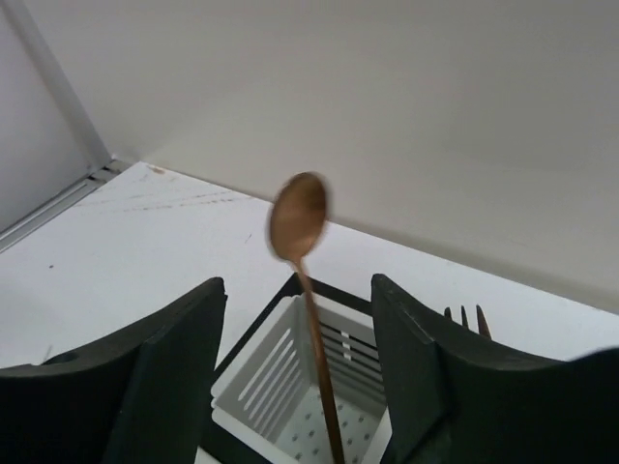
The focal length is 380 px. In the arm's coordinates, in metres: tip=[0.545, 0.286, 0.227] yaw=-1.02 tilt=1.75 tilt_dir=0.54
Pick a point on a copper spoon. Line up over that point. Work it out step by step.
Copper spoon: pixel (297, 219)
Spot straight below the gripper: (331, 456)
Offset right in the picture ≈ -0.005 m
Offset up in the picture ≈ 0.064 m
Picture right, in the arm's axes = (cos(yaw), sin(yaw)) = (cos(-1.02), sin(-1.02)) = (0.523, -0.852)
Picture up, in the arm's axes = (-sin(yaw), cos(yaw)) = (0.852, 0.523)
Move = offset right × picture right + offset up × picture up = -0.005 × (0.523, -0.852) + 0.064 × (0.852, 0.523) = (0.052, 0.038) m
Goal = tip + move = (0.545, 0.286) + (0.052, 0.038) = (0.597, 0.324) m
Distance to move = √(0.052² + 0.038²) = 0.064 m
Already lined up (within 0.02 m)? 0.064 ≥ 0.02, so no
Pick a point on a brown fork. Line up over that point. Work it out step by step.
Brown fork: pixel (480, 324)
Spot straight below the gripper: (331, 456)
Offset right in the picture ≈ 0.135 m
Offset up in the picture ≈ 0.107 m
Picture right, in the arm's axes = (cos(yaw), sin(yaw)) = (cos(-1.02), sin(-1.02)) = (0.523, -0.852)
Picture up, in the arm's axes = (-sin(yaw), cos(yaw)) = (0.852, 0.523)
Move = offset right × picture right + offset up × picture up = 0.135 × (0.523, -0.852) + 0.107 × (0.852, 0.523) = (0.162, -0.059) m
Goal = tip + move = (0.545, 0.286) + (0.162, -0.059) = (0.707, 0.227) m
Distance to move = √(0.162² + (-0.059)²) = 0.172 m
Already lined up (within 0.02 m)? 0.172 ≥ 0.02, so no
